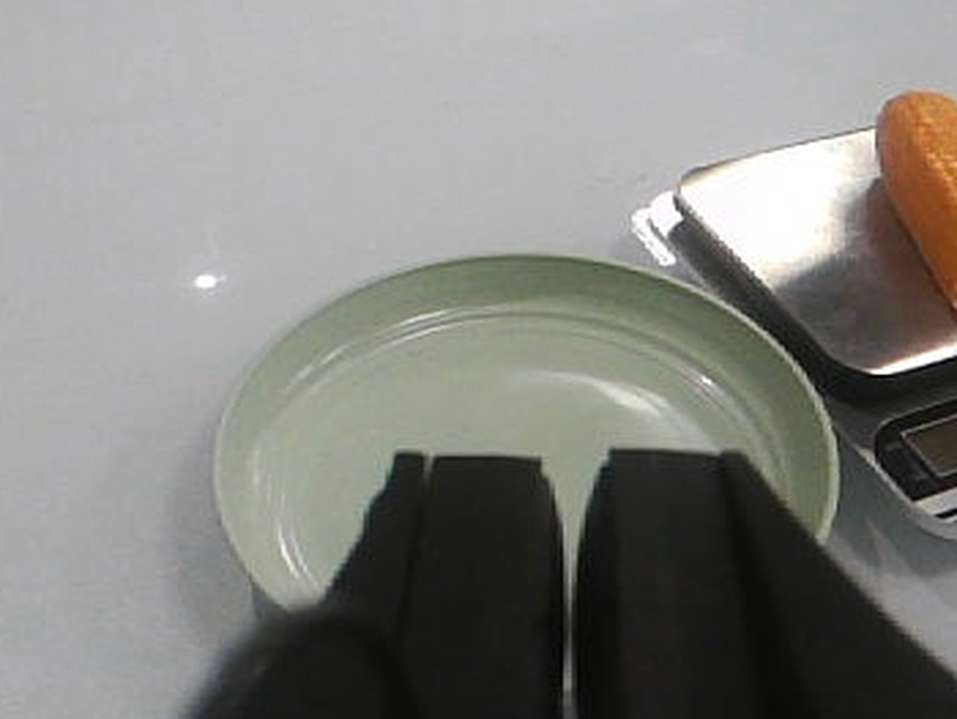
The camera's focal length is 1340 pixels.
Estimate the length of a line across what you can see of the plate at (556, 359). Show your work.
Actual size: about 19.5 cm
Opposite edges: (216, 454), (802, 375)
Size in pixels = sqrt((802 - 216)^2 + (454 - 375)^2) = 591 px
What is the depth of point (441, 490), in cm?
10.5
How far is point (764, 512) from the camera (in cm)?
10.1
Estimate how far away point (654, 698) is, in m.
0.084
